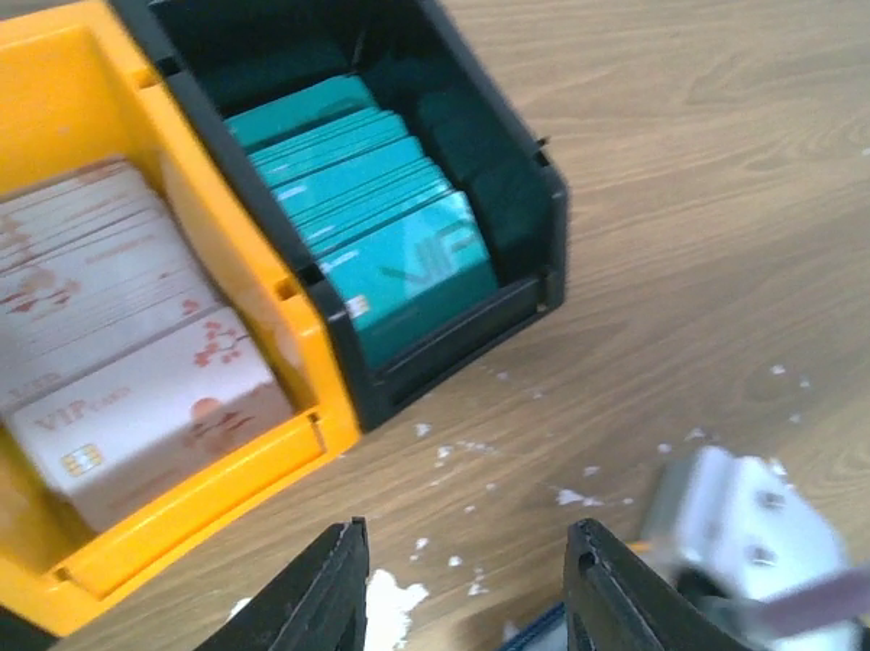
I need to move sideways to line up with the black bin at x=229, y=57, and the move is 10.2 centimetres left.
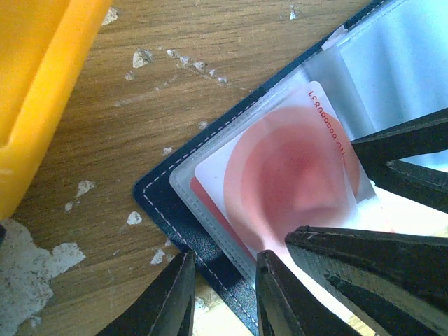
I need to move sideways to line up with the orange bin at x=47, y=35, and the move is 3.1 centimetres left.
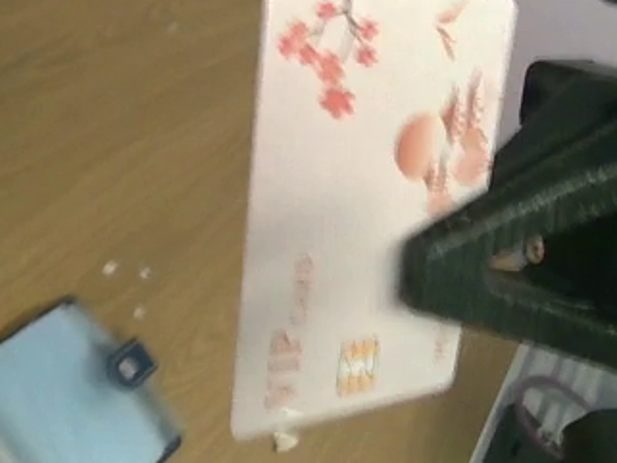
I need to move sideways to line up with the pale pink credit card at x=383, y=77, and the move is 1.4 centimetres right.
